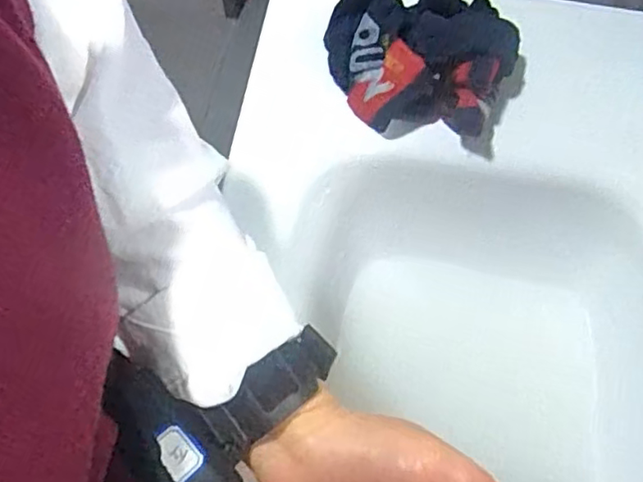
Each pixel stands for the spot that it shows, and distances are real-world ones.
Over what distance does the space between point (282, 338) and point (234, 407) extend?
0.121 ft

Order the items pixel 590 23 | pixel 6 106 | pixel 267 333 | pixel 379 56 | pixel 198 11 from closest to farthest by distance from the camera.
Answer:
pixel 6 106
pixel 267 333
pixel 379 56
pixel 590 23
pixel 198 11

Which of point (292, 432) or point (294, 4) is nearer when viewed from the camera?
point (292, 432)

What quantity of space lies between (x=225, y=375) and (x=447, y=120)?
0.942 feet

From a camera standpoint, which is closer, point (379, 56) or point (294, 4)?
point (379, 56)

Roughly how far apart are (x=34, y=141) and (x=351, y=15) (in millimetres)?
314

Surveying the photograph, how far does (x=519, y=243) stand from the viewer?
50.6cm

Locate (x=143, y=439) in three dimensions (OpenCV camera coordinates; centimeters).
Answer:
(-7.6, 8.5, 27.6)

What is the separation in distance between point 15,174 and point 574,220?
41.3cm

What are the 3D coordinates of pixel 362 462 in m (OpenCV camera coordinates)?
(0.019, 0.098, 0.282)

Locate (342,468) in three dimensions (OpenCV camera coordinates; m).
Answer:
(0.010, 0.101, 0.283)

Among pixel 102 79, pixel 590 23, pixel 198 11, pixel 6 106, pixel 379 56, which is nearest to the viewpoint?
pixel 6 106

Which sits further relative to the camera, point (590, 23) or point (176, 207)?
point (590, 23)

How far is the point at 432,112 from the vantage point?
1.539ft

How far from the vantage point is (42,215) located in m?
0.20

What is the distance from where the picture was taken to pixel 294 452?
28.7cm

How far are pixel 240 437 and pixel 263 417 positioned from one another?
17 mm

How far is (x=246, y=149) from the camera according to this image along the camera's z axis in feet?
1.88

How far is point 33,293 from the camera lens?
19.5cm

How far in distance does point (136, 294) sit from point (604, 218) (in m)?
0.36

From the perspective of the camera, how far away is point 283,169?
0.58 m

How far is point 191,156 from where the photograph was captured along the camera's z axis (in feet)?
0.98

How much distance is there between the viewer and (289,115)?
1.876 feet
